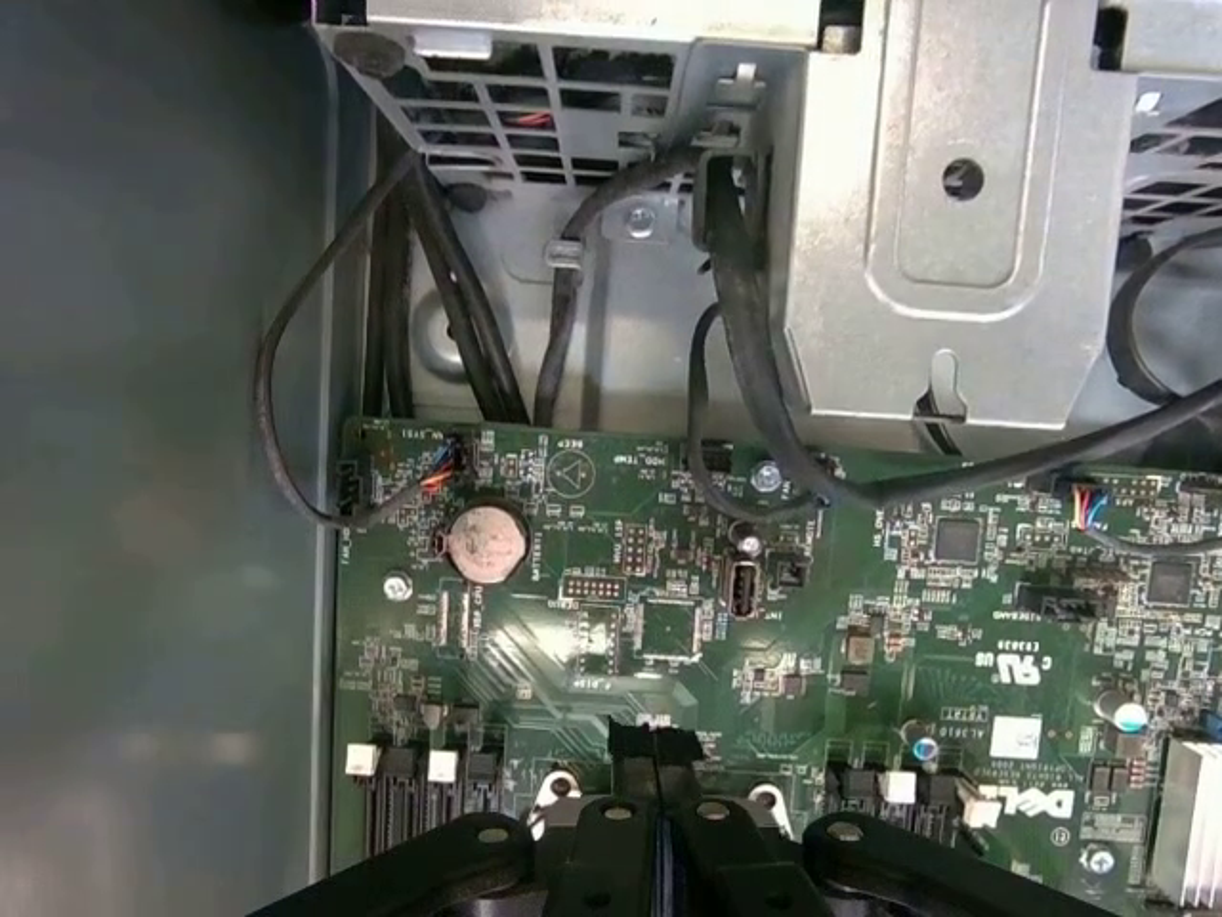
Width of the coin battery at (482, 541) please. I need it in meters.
0.021 m or so.
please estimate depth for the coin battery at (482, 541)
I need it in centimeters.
It's roughly 19.5 cm from the lens.
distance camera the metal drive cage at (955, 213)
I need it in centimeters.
11.1 cm from the camera.
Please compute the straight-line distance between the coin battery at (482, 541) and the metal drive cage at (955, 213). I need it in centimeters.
About 13.1 cm apart.
